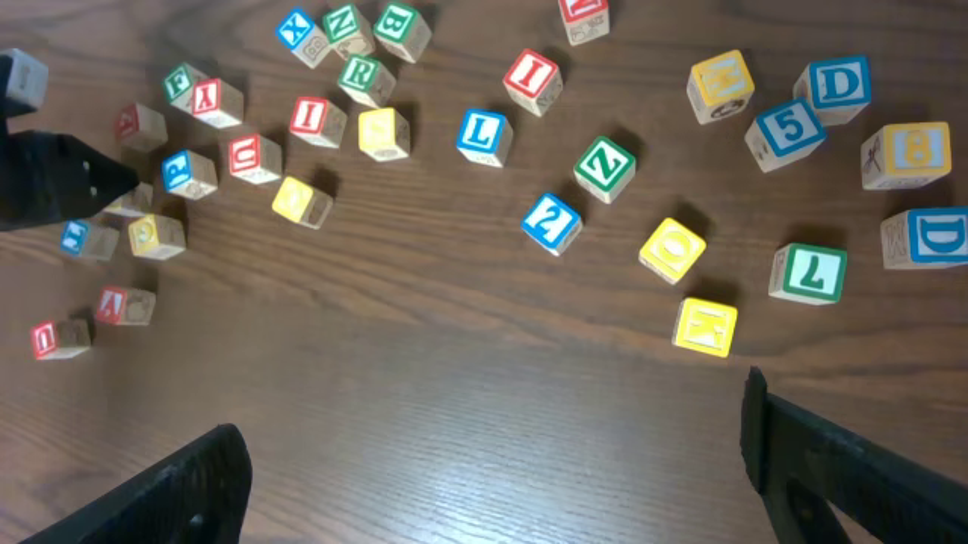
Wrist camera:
The green-lettered cube at (808,265) lands on which side, left or right, if the image is flipped side-to-side?
=> Left.
Scanning the photo from its left edge to its right, does the centre come after or before the green-lettered cube at (808,265)?
=> Before.
If the yellow cube at (707,318) were nudged away from the picture's centre line, which way would it travel, right or left?
=> Right.
Suppose the gripper picks items starting from the bottom of the frame and working up. Which of the yellow cube at (707,318) or the yellow-topped cube at (720,88) does it pick second?
=> The yellow-topped cube.
